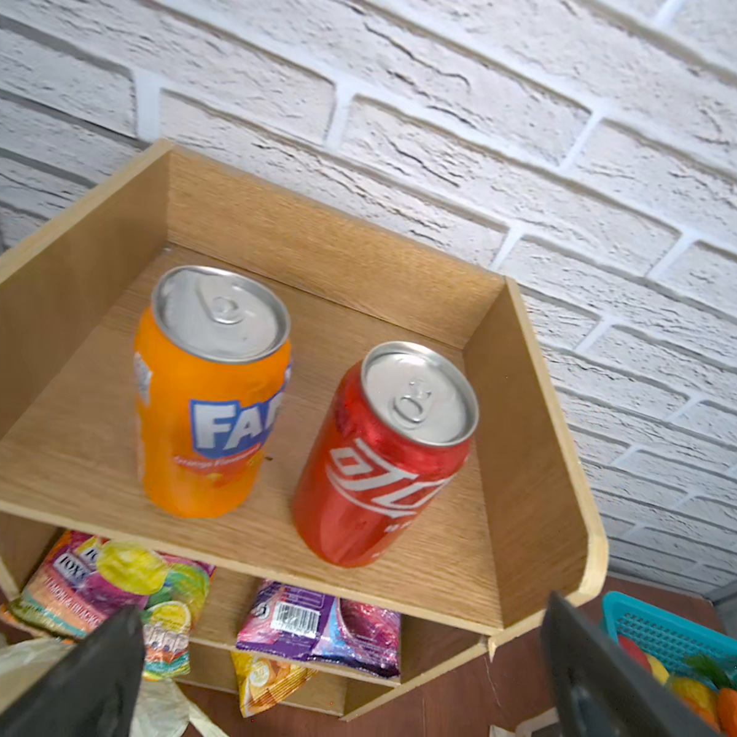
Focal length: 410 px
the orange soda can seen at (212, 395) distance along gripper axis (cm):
8.0
